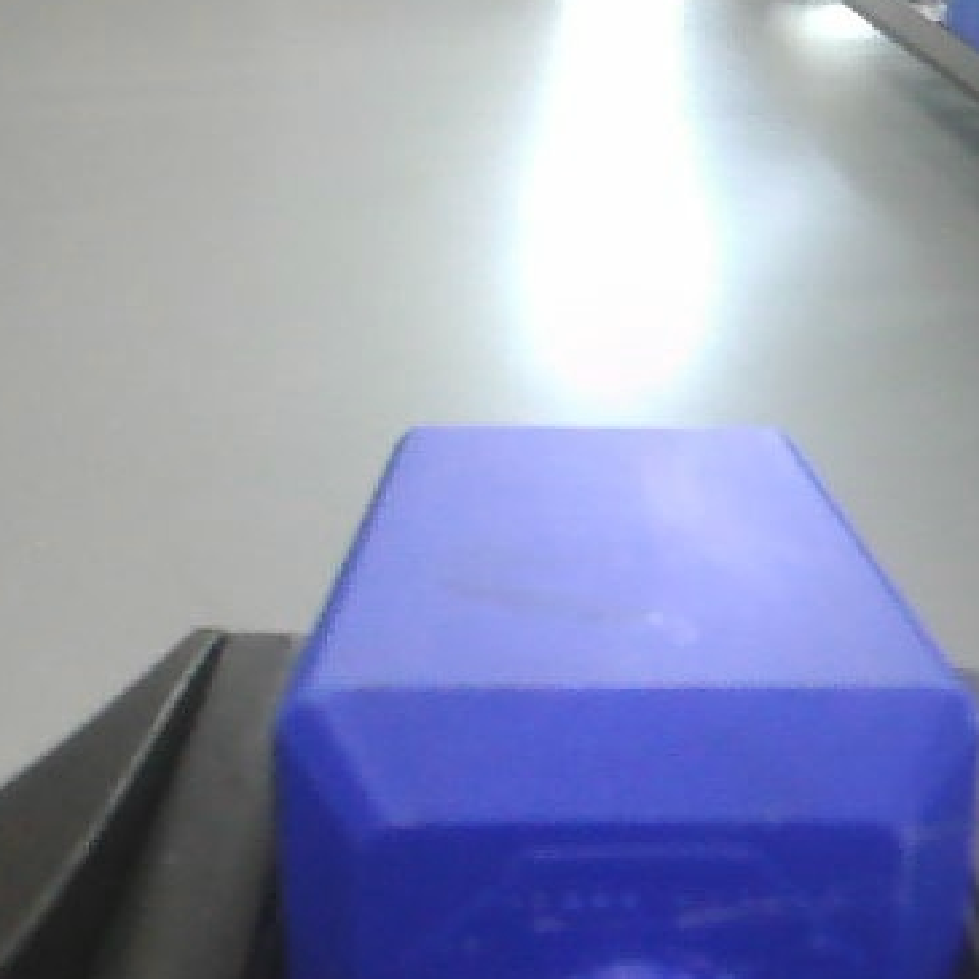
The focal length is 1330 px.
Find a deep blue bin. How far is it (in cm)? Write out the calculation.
Location: (628, 746)
Edge pixels: (280, 796), (972, 796)
Apparent span = 972 - 280 = 692 px
Real span ≈ 4.3 cm
Distance from the camera = focal length · real span / apparent span = 1330 · 4.3 / 692 = 8.3 cm
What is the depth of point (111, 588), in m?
1.465
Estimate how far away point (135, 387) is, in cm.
175.5
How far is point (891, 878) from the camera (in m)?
0.081
